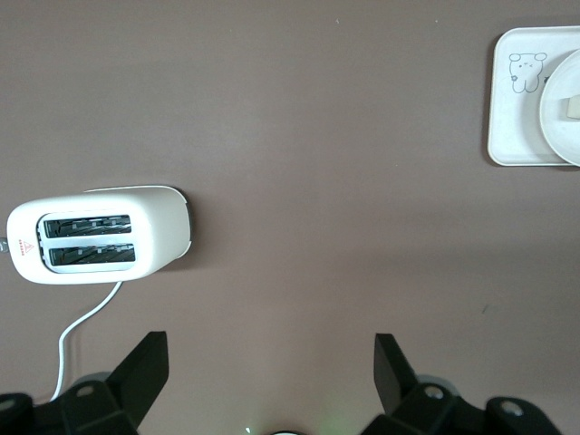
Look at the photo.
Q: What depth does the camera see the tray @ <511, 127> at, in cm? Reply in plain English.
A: The depth is 59.7 centimetres.
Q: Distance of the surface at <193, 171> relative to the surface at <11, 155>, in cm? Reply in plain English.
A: 34.1 centimetres
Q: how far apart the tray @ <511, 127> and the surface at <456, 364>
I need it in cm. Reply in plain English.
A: Around 44.2 centimetres.
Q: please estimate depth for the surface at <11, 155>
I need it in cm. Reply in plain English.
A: Around 64.0 centimetres.
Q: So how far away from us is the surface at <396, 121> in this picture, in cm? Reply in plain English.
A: Around 60.6 centimetres.
